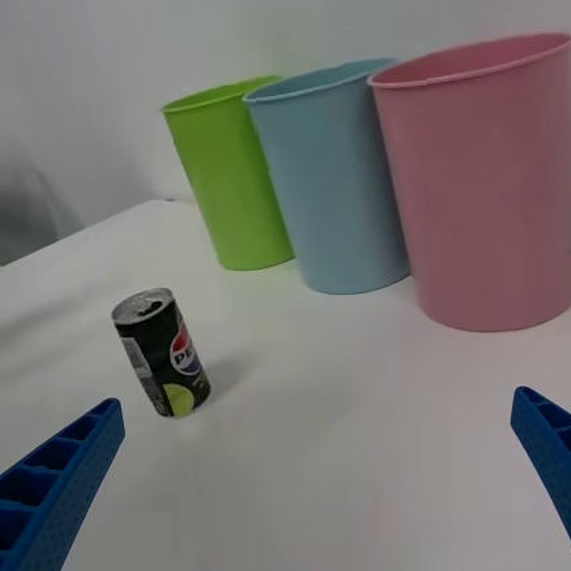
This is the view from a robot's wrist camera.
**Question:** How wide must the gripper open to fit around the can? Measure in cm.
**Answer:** 5.2 centimeters

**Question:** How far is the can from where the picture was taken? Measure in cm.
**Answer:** 43.0 centimeters

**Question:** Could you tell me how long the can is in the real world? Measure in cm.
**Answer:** 11.3 centimeters

